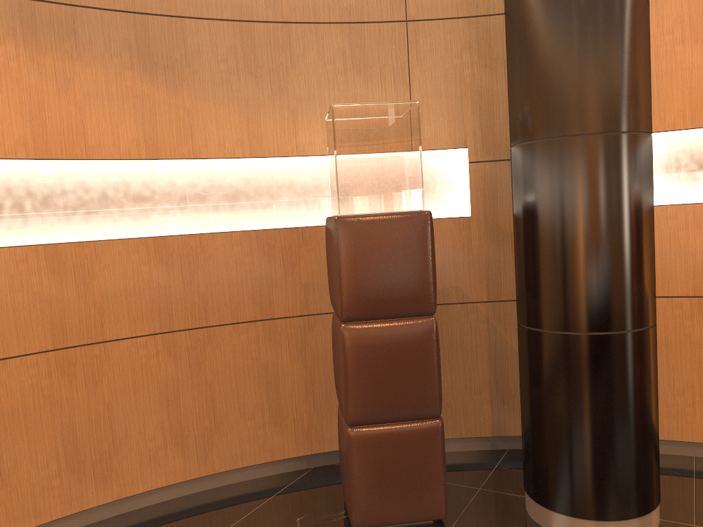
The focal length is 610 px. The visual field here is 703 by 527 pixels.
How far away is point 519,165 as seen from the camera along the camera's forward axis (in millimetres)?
2761

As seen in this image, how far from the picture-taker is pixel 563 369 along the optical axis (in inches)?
105

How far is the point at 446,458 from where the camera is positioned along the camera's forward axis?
3.69m

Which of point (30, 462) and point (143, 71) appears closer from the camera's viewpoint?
point (30, 462)

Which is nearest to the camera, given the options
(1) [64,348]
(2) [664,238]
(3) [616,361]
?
(3) [616,361]

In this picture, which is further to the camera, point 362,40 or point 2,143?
point 362,40

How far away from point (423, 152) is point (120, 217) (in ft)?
5.67

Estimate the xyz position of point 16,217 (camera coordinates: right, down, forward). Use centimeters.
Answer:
(-157, -22, 284)

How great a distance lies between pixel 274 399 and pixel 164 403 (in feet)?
2.01

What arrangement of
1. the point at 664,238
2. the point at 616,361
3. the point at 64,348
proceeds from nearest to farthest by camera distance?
the point at 616,361
the point at 64,348
the point at 664,238

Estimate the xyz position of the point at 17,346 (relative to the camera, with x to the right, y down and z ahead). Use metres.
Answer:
(-1.56, 0.39, 2.85)

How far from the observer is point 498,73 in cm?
353

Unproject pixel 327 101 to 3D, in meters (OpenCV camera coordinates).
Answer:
(-0.14, -0.93, 3.50)

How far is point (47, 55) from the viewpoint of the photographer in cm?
290

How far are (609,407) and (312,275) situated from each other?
1719 millimetres

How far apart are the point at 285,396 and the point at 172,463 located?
70 centimetres

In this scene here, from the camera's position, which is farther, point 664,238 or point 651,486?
point 664,238

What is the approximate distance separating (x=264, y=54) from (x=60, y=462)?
2.37 meters

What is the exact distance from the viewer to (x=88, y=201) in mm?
3034

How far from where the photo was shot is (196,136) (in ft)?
10.8

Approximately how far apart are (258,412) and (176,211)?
48.2 inches

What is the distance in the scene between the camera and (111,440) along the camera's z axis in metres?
3.13

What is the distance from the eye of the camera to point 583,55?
2.50 meters
